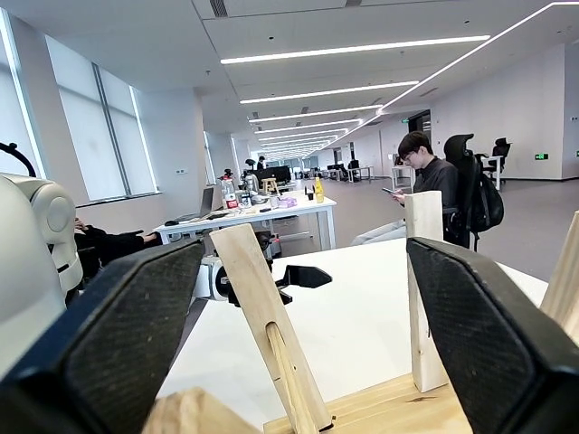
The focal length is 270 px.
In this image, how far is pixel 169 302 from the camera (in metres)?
0.077

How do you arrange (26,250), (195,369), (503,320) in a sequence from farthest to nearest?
1. (195,369)
2. (26,250)
3. (503,320)

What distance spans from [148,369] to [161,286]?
0.068ft

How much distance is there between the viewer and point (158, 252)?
0.074m

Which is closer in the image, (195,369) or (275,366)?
(275,366)

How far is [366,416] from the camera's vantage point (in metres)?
0.287

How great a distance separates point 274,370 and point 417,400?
0.553 ft

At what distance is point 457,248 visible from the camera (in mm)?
75

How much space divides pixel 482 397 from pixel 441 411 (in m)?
0.277

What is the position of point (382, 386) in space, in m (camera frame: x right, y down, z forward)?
(0.097, 0.188, 0.332)

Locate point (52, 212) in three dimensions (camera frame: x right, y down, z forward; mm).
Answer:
(-257, -19, 284)

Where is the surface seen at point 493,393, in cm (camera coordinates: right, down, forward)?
(4.2, 3.6, 6.0)

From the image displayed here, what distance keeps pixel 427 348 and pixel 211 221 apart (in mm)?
1765

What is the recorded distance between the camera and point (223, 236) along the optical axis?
0.251 metres

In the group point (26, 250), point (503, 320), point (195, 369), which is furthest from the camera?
point (195, 369)

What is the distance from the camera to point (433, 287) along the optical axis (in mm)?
82

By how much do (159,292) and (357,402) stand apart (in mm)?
314

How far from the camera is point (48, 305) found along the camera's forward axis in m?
0.232

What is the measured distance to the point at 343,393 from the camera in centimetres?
34.1

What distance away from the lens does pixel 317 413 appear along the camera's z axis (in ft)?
0.863

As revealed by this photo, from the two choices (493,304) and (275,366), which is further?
(275,366)

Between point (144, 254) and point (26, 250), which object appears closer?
point (144, 254)

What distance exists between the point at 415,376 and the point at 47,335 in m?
0.353
